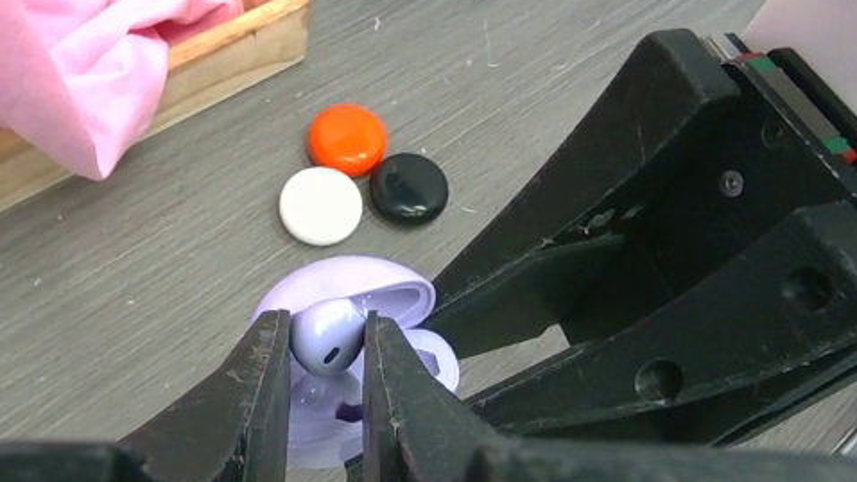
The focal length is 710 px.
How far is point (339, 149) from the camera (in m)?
0.432
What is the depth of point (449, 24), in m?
0.515
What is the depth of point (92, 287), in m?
0.395
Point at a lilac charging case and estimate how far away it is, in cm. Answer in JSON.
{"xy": [379, 284], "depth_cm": 16.0}
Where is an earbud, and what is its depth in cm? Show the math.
Location: (327, 332)
Edges: (328, 301), (328, 375)
Apparent size = 375 - 301 = 74 px
Real size ≈ 1.4 cm
Depth = focal length * real size / apparent size = 710 * 1.4 / 74 = 13.4 cm
